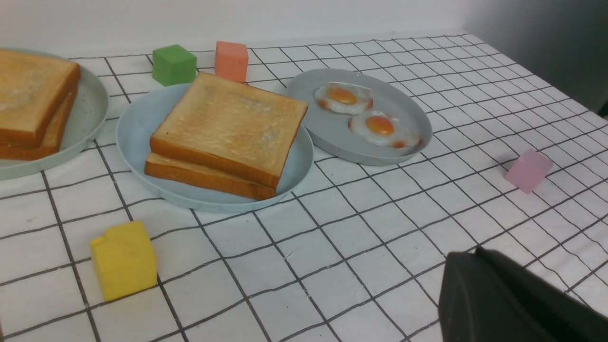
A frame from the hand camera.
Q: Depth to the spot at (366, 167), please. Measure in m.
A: 0.481 meters
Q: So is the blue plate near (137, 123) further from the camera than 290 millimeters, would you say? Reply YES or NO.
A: YES
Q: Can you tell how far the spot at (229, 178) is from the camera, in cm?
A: 38.1 centimeters
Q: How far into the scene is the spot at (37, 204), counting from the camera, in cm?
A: 33.3 centimeters
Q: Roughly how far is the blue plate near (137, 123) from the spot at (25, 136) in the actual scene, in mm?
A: 102 millimeters
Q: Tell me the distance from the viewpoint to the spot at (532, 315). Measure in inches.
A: 3.5 inches
